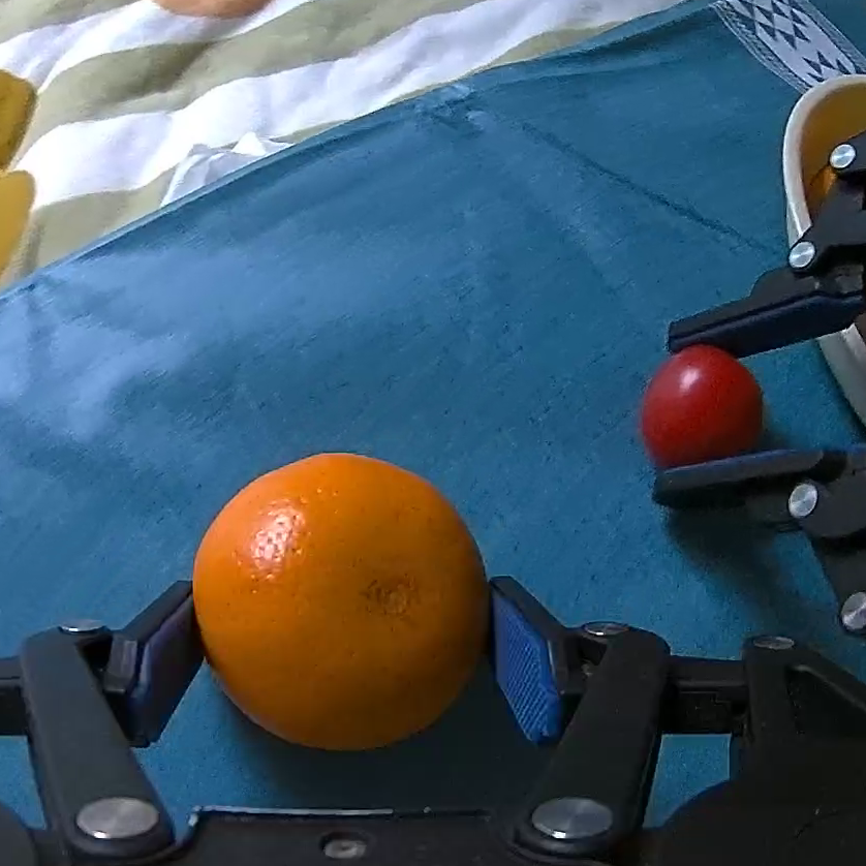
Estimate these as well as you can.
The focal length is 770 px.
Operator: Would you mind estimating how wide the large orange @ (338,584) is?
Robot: About 2.0 in.
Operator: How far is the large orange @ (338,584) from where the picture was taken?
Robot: About 4.9 in.
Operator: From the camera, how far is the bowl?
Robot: About 8.8 in.
